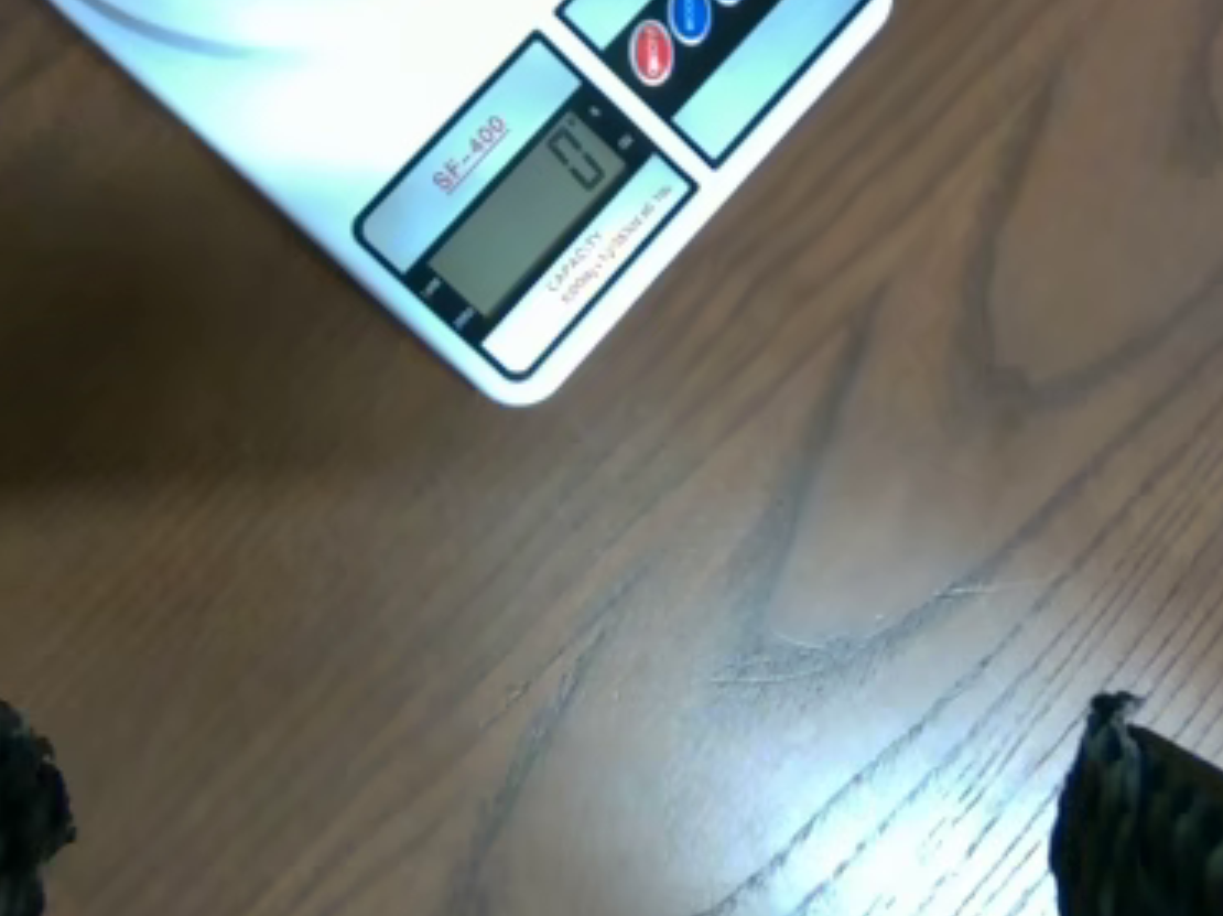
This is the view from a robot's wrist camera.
**Question:** Does the width of the display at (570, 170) exceed 4.4 centimeters?
**Answer:** No

**Question:** the spot where the scale at (497, 117) is: what camera-relative move (left/right, up/down, forward/back) gets the display at (570, 170) there? (Unit: cm)
**Answer:** 1.8 left, 1.2 up, 0.3 back

